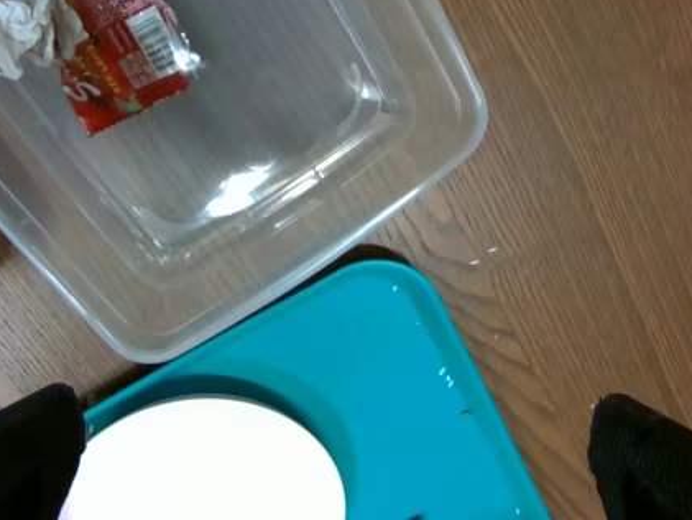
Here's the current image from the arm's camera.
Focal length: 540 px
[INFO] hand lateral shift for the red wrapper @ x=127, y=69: left 106 millimeters
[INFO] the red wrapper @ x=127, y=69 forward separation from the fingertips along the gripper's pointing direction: 202 millimeters
